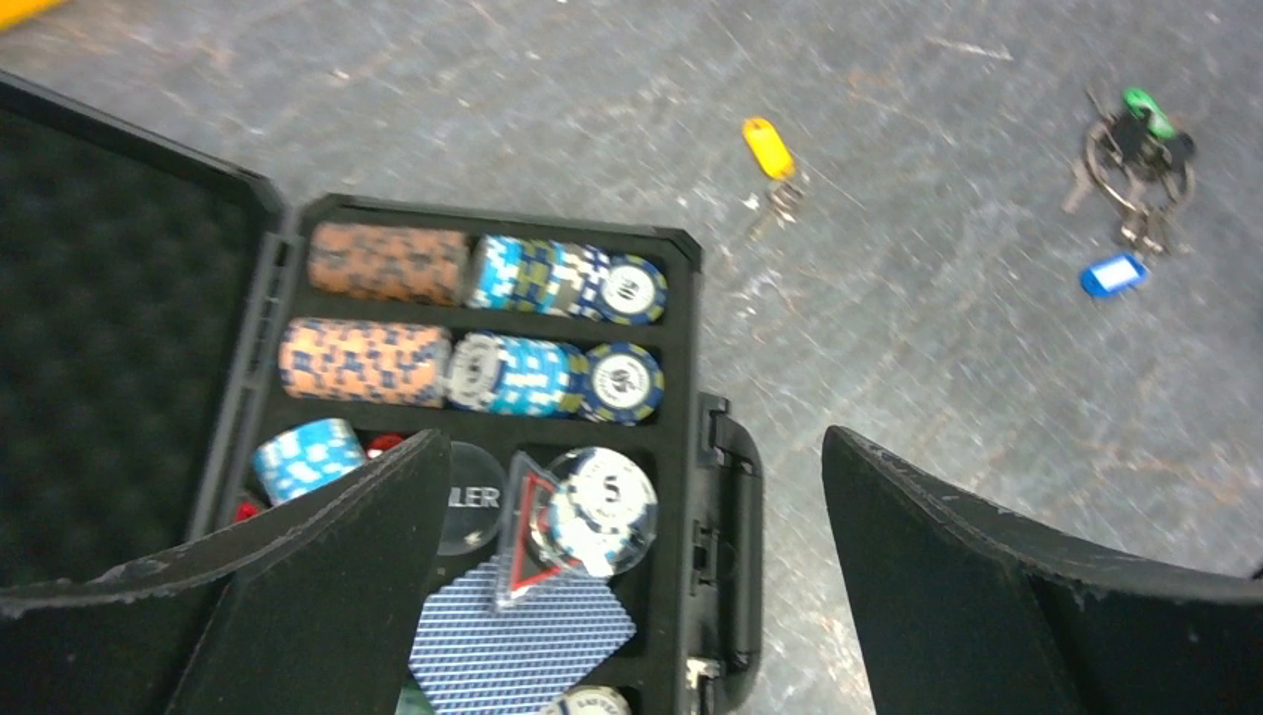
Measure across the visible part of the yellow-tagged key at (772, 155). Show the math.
Physical size ≈ 4.9 cm
Edges: (750, 118), (786, 178)
Apparent size = sqrt((786 - 750)^2 + (178 - 118)^2) = 70 px
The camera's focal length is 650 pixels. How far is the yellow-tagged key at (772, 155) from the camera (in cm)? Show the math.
Distance from the camera = focal length * physical size / apparent size = 650 * 4.9 / 70 = 45.5 cm
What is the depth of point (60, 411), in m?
0.260
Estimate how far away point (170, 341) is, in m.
0.290
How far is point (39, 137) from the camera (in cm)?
27.4
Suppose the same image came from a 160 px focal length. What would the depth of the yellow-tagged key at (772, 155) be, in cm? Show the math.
Distance from the camera = focal length * physical size / apparent size = 160 * 4.9 / 70 = 11.2 cm
